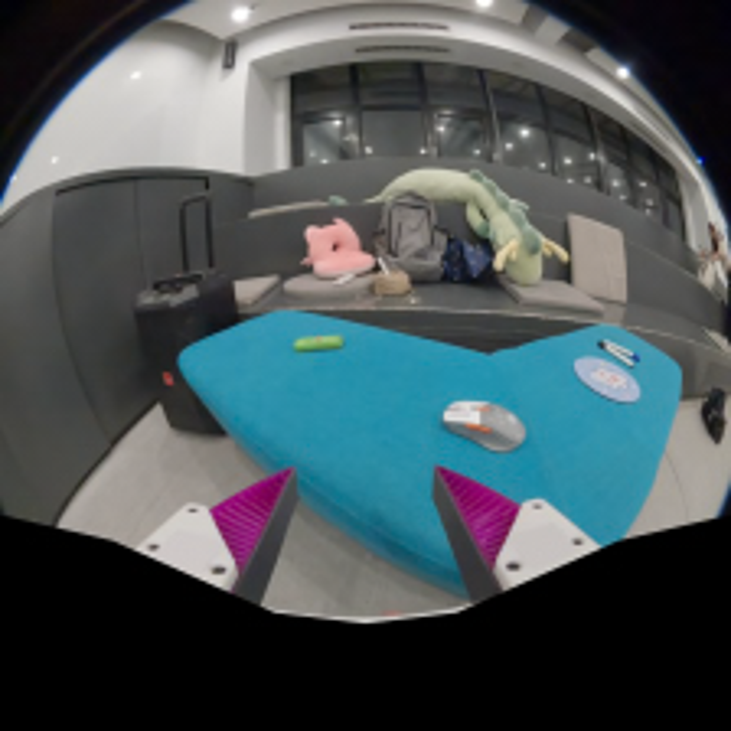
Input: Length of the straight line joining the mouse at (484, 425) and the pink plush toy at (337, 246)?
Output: Roughly 122.1 centimeters in a straight line.
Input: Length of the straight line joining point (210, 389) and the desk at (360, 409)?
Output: Roughly 32.2 centimeters in a straight line.
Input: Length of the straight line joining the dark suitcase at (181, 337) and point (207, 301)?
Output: Roughly 13.9 centimeters in a straight line.
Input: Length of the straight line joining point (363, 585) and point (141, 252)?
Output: Roughly 149.1 centimeters in a straight line.
